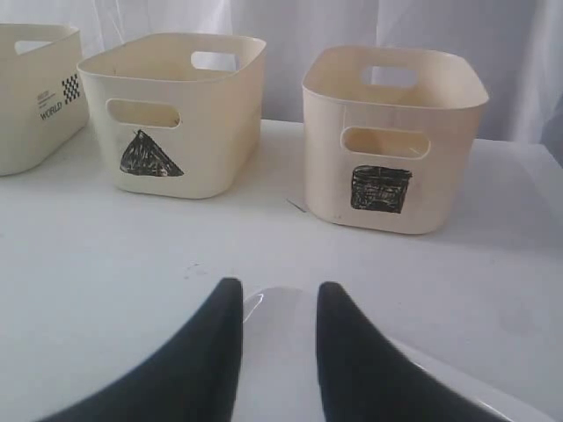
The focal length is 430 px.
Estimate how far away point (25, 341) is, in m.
0.341
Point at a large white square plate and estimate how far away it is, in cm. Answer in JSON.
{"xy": [280, 352], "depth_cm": 33.2}
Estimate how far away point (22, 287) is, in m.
0.394
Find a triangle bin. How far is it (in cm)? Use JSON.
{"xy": [211, 132], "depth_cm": 47.3}
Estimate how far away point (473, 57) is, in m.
0.729
